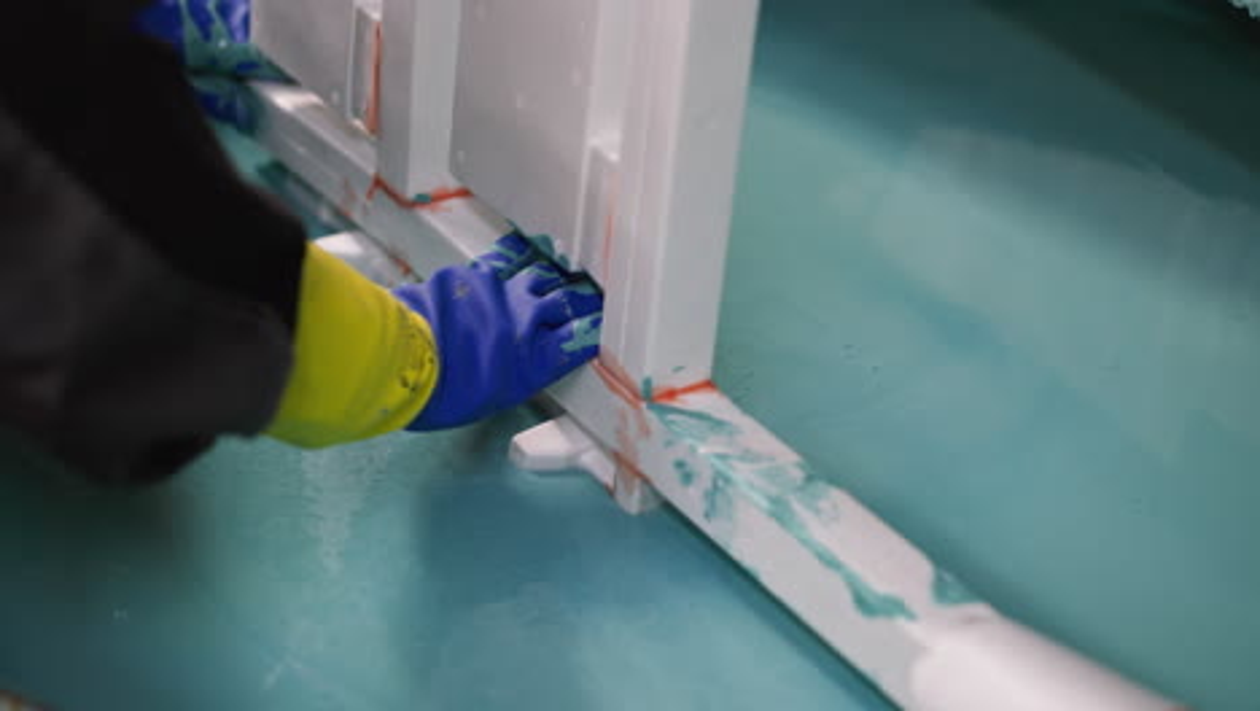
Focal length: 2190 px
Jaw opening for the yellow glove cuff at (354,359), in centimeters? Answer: Approx. 9.1 cm.
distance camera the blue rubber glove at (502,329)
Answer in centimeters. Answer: Approx. 136.4 cm.
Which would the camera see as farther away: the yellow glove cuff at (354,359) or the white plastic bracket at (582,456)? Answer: The white plastic bracket.
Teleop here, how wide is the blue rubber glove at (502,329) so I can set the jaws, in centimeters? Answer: Approx. 9.4 cm.
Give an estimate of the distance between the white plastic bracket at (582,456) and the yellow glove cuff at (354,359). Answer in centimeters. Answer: Approx. 27.1 cm.
